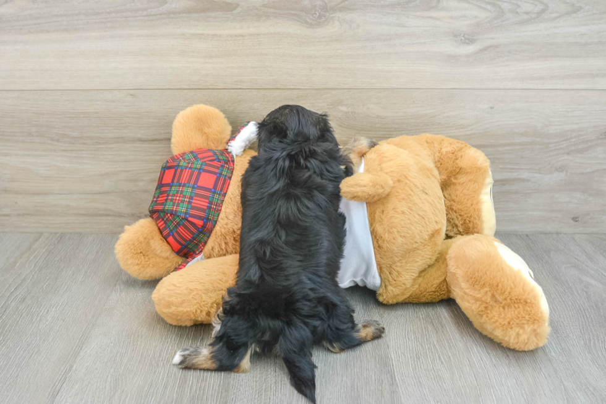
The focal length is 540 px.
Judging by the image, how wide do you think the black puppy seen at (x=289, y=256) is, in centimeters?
Roughly 10.1 cm.
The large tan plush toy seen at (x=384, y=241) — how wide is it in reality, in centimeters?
Roughly 21.2 cm.
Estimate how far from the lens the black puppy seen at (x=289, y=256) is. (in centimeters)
Roughly 54.9 cm.
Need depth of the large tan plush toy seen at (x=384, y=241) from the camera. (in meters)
Roughly 0.601 m.
